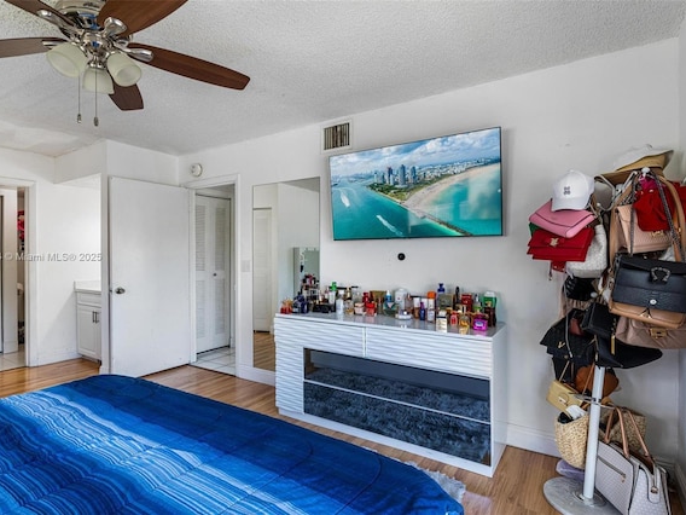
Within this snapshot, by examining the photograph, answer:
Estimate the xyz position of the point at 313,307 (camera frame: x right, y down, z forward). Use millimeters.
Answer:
(-239, 401, 3006)

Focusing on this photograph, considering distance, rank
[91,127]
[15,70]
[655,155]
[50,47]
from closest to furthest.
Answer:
1. [50,47]
2. [655,155]
3. [15,70]
4. [91,127]

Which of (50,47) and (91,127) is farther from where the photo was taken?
(91,127)

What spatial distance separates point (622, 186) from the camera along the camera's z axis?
6.09 ft

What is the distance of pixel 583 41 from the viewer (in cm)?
207

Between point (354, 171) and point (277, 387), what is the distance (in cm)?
177

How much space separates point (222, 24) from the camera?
6.14ft

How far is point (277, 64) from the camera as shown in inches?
89.4

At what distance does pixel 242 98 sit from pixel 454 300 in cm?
209

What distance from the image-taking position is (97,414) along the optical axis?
57.6 inches

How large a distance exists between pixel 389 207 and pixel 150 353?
2891mm

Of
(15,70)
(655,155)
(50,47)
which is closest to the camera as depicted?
(50,47)

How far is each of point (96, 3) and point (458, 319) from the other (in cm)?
234

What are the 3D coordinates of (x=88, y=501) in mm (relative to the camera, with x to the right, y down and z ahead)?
(-654, 625, 950)

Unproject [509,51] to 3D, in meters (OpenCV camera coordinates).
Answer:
(0.94, -1.16, 2.15)

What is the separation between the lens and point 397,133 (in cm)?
287

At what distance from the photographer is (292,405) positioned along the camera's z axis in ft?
9.31

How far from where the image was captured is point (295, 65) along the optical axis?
2.29 meters

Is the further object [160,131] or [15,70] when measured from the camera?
[160,131]

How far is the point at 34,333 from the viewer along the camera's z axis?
409 cm

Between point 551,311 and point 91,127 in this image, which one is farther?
point 91,127

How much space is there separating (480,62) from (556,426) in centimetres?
208

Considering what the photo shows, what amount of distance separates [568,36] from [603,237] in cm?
110
